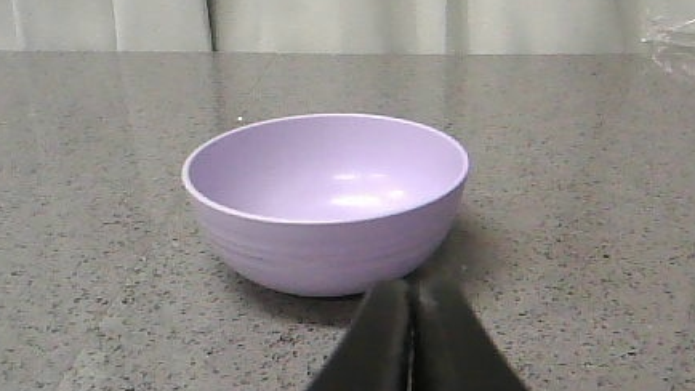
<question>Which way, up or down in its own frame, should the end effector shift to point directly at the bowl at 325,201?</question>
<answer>Down</answer>
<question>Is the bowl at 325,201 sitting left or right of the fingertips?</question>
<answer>Left</answer>
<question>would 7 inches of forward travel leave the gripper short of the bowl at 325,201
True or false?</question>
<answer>True</answer>
